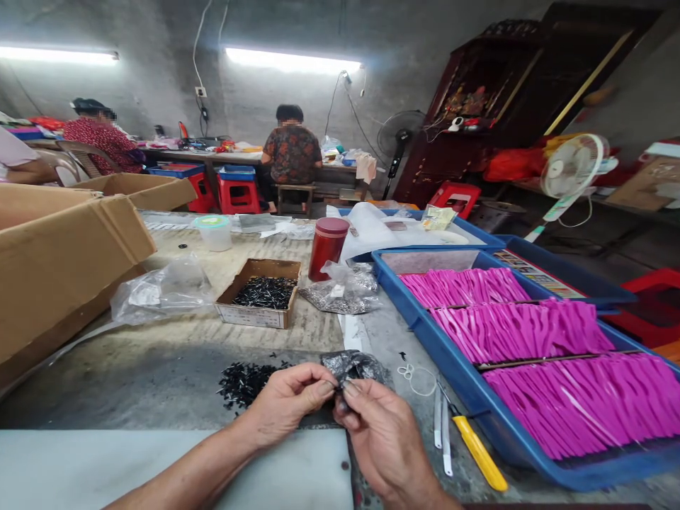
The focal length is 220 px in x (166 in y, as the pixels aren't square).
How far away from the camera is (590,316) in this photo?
397 mm

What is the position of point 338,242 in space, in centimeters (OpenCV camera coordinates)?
(-0.5, -3.2, 42.1)

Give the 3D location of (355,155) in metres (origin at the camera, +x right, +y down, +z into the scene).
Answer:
(0.130, -1.216, 2.080)

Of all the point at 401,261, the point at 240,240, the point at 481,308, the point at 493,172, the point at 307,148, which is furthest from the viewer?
the point at 493,172

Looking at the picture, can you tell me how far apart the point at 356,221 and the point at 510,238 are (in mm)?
746

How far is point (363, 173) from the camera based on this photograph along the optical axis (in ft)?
7.027

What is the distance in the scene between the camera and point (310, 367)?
23.3 centimetres

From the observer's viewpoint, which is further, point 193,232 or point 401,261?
point 193,232

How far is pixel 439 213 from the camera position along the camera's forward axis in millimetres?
807

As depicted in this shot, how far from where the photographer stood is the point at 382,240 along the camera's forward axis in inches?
23.28

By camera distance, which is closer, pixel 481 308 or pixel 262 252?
pixel 481 308

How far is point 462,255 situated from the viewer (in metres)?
0.587

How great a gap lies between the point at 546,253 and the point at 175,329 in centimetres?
134.7

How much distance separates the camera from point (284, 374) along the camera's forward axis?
224 mm

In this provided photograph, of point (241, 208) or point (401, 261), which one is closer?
point (401, 261)

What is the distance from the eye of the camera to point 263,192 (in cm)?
242.5

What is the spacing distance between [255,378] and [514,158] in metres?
2.630

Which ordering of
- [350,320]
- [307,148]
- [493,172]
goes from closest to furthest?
[350,320] → [307,148] → [493,172]

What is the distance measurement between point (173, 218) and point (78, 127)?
172.3 cm

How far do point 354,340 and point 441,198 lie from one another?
7.880ft

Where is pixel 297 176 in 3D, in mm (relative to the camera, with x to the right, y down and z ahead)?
(-361, -859, 1808)

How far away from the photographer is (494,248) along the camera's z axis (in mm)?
661

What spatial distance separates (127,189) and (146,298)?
3.855 feet
